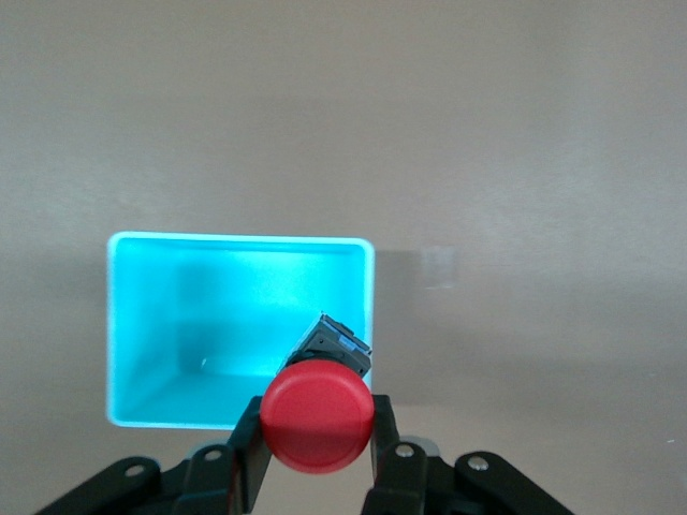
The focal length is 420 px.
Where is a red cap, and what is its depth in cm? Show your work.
Pixel: (318, 407)
Opposite edges: (260, 416), (373, 416)
Size in pixels = 373 − 260 = 113 px
Physical size ≈ 3.7 cm
Depth = focal length × physical size ÷ size in pixels = 420 × 3.7 ÷ 113 = 13.8 cm
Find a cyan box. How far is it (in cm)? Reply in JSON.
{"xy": [208, 310], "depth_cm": 29.4}
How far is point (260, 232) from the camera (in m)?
0.294
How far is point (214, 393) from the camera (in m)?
0.269
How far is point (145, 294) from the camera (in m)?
0.255
